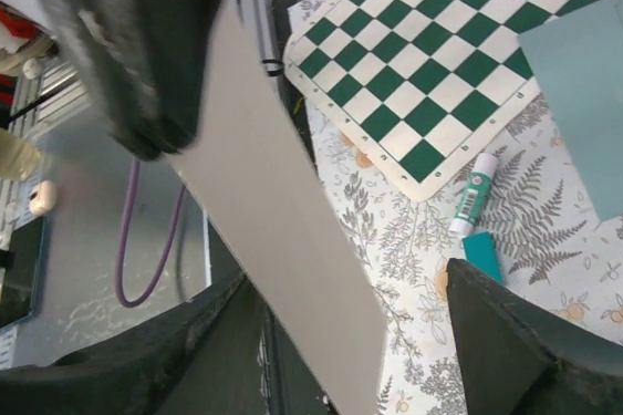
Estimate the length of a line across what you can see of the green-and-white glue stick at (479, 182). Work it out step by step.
True size ≈ 8.2 cm
Edge pixels: (459, 235), (491, 153)
Size in the image = √((491 - 459)² + (235 - 153)²) = 88 px
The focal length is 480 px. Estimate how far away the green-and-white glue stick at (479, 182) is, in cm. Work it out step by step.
Distance = focal length · true size / size in the image = 480 · 8.2 / 88 = 44.7 cm
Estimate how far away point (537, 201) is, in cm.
42.6
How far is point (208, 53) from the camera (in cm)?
9.6
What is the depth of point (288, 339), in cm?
48.0
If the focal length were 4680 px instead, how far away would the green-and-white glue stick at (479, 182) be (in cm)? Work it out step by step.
Distance = focal length · true size / size in the image = 4680 · 8.2 / 88 = 436.1 cm
